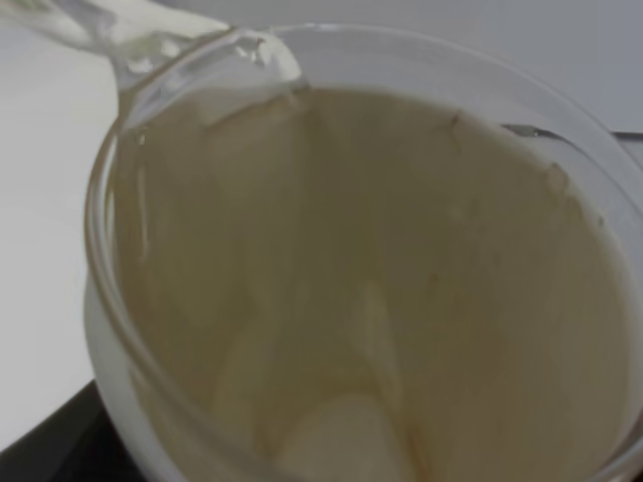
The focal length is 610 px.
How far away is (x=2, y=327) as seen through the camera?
269 millimetres

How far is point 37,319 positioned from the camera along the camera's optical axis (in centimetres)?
28.4

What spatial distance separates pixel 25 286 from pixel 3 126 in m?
0.07

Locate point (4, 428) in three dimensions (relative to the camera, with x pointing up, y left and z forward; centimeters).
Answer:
(-8.4, 14.4, 27.9)

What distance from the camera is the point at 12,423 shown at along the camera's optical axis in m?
0.28

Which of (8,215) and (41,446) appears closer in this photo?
(41,446)

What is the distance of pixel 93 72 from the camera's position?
29.0cm

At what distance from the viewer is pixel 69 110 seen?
0.28 metres

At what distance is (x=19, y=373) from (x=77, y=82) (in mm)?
135

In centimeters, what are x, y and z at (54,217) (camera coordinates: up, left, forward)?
(1.1, 12.3, 28.3)

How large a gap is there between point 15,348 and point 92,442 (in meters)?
0.22

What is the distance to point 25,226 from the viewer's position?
270 millimetres

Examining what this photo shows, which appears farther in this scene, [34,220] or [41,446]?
[34,220]

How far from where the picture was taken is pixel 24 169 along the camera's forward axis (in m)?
0.27

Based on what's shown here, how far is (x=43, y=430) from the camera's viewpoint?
8.4 cm

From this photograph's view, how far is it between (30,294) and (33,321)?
0.043 ft

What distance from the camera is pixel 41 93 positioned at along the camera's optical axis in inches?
10.54

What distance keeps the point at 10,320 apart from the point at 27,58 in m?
0.11

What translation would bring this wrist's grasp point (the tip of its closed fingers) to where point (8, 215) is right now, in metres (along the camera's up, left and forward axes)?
(0.041, 0.136, 0.142)

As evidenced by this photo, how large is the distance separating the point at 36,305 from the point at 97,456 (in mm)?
221

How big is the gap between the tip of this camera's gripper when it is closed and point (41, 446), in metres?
0.06

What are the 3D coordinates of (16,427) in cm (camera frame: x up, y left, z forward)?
(-8.5, 14.1, 28.4)

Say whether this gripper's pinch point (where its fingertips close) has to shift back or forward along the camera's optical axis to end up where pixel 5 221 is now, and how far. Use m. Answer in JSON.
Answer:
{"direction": "forward", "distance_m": 0.141}
